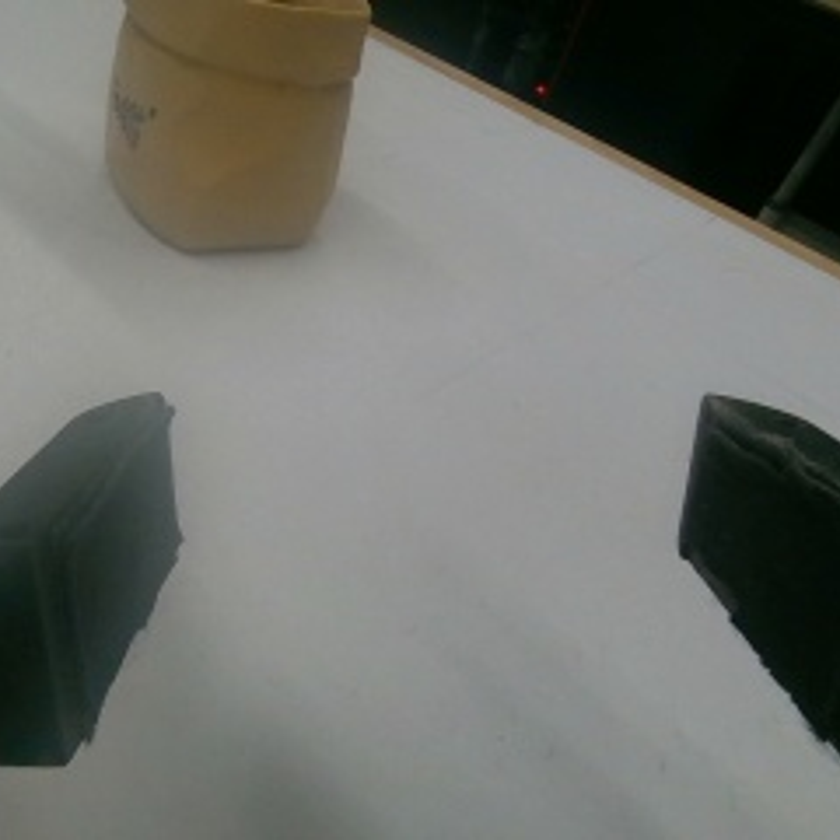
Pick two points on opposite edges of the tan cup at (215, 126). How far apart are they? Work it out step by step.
Actual span ≈ 7.3 cm
Opposite edges: (110, 126), (344, 126)
Span in the image = 344 - 110 = 234 px
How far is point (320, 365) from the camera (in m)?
0.22
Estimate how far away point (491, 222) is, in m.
0.33
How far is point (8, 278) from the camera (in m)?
0.21
